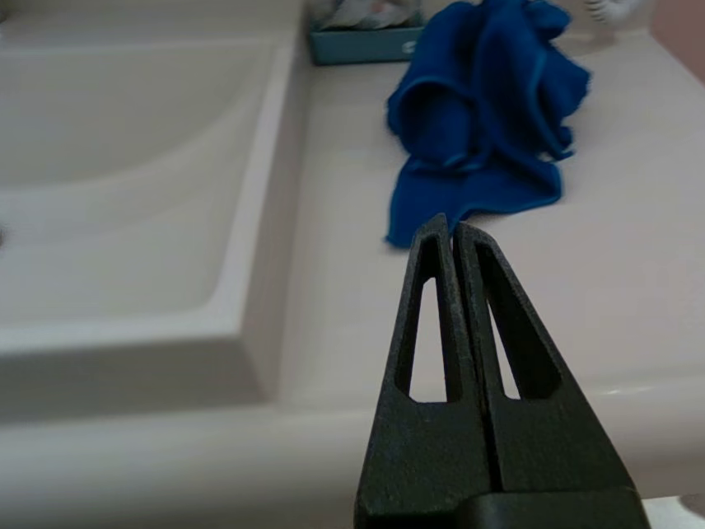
- What is the distance between the surface at (340,435) and the surface at (379,358), measured point to point, in inches?
- 1.8 inches
- Which would the camera see as farther away: the surface at (16,376) or the towel at (482,124)?
- the towel at (482,124)
- What's the z-distance of the surface at (291,395) from the camera, in inches?
- 10.7 inches
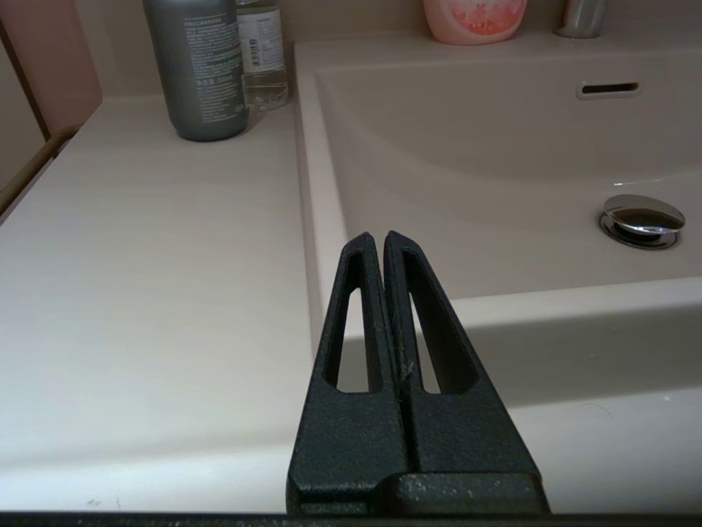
- What is the distance between the counter at (125,256) and the surface at (219,121), measured point to point, in inches?
- 6.8 inches
- Which would the camera see as farther away: the basin at (490,182) or the counter at (125,256)?
- the basin
- What's the z-distance of the surface at (229,368) from the camera, in inches?
- 9.3 inches
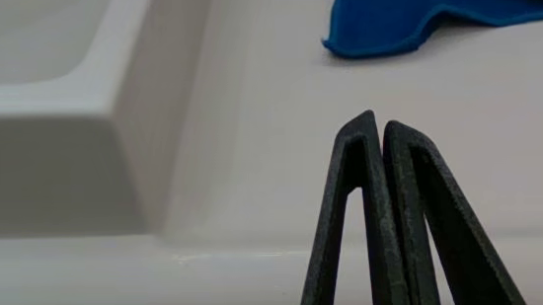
- What is the distance between the surface at (77,286) and the surface at (368,71), measured point to point, in inches?
- 5.9 inches
- Which would the camera see as farther away: the surface at (368,71) or the surface at (35,258)?
- the surface at (368,71)
- What's the z-distance of the surface at (535,97) from the camera, in inches?
- 10.3 inches
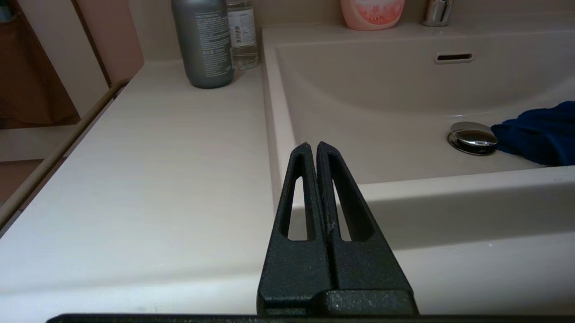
- What is the distance between the surface at (466,111) and the counter at (148,170), measured point to point, in inches?
- 19.8 inches
- Which would the camera see as farther away: the surface at (142,184) or the surface at (394,224)?
- the surface at (142,184)
- What's the z-distance of the counter at (148,170) from the camera, in inches?
- 11.6 inches
